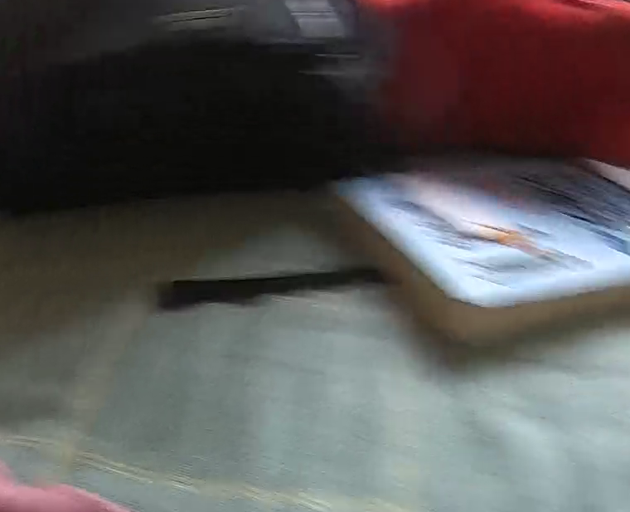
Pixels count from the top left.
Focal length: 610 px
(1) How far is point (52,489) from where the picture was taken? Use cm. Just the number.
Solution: 23.3
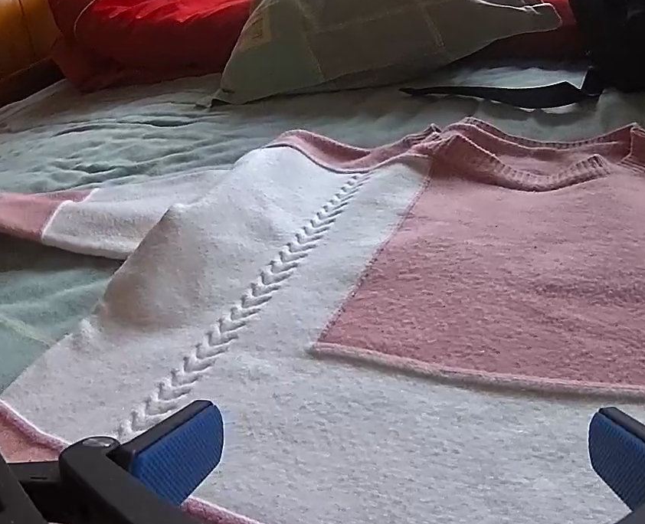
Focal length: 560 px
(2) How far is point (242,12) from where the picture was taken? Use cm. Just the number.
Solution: 88.7
